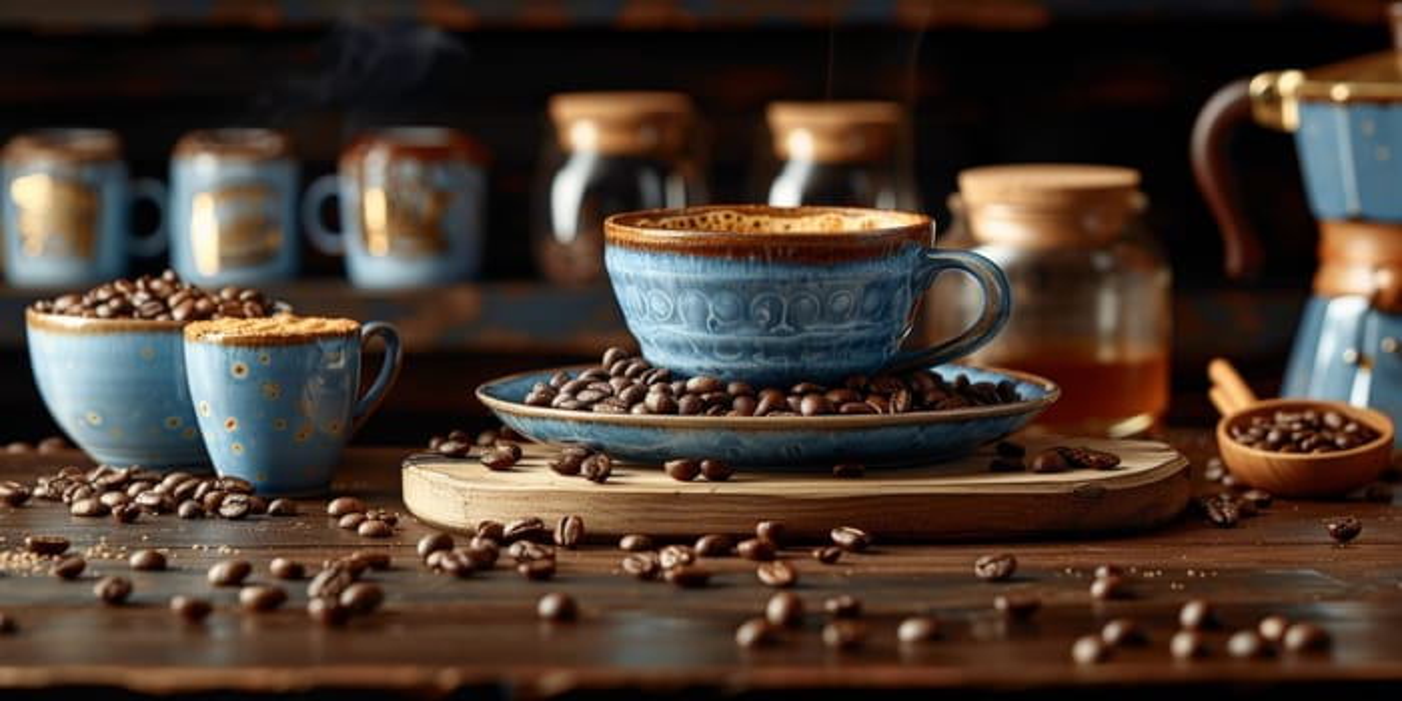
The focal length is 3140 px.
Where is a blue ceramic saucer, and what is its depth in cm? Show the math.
Pixel: (778, 429)
Edge pixels: (505, 425), (1058, 397)
Apparent size = sqrt((1058 - 505)^2 + (425 - 397)^2) = 554 px
Actual size: about 17.3 cm
Depth = focal length * actual size / apparent size = 3140 * 17.3 / 554 = 98.1 cm
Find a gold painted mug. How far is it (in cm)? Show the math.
Pixel: (403, 207)
Edge pixels: (307, 231), (485, 189)
Apparent size = sqrt((485 - 307)^2 + (231 - 189)^2) = 183 px
Actual size: about 9.7 cm
Depth = focal length * actual size / apparent size = 3140 * 9.7 / 183 = 166.4 cm
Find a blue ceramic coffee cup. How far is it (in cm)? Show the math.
Pixel: (786, 289)
Edge pixels: (609, 277), (1006, 301)
Apparent size = sqrt((1006 - 609)^2 + (301 - 277)^2) = 398 px
Actual size: about 12.6 cm
Depth = focal length * actual size / apparent size = 3140 * 12.6 / 398 = 99.4 cm
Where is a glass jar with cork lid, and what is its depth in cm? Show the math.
Pixel: (1068, 289)
Edge pixels: (1006, 167), (1142, 433)
Apparent size = sqrt((1142 - 1006)^2 + (433 - 167)^2) = 299 px
Actual size: about 11.6 cm
Depth = focal length * actual size / apparent size = 3140 * 11.6 / 299 = 121.8 cm
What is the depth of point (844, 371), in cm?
101.2
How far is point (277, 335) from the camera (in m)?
1.000
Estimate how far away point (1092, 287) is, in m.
1.226
